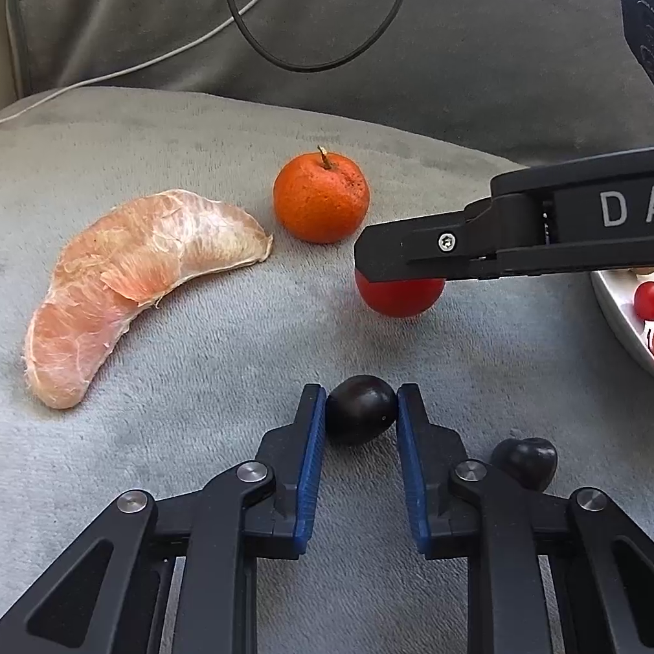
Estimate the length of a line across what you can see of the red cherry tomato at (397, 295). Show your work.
Actual size ~ 2.8 cm
Edge pixels: (359, 292), (436, 300)
Size in the image = sqrt((436 - 359)**2 + (300 - 292)**2) = 77 px
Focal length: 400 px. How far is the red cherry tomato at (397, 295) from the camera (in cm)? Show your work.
Distance = focal length * actual size / size in the image = 400 * 2.8 / 77 = 14.5 cm
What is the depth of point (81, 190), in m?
0.148
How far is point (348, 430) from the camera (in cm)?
11.4
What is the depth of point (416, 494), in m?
0.075
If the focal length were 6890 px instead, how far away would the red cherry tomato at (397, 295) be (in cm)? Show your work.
Distance = focal length * actual size / size in the image = 6890 * 2.8 / 77 = 250.5 cm
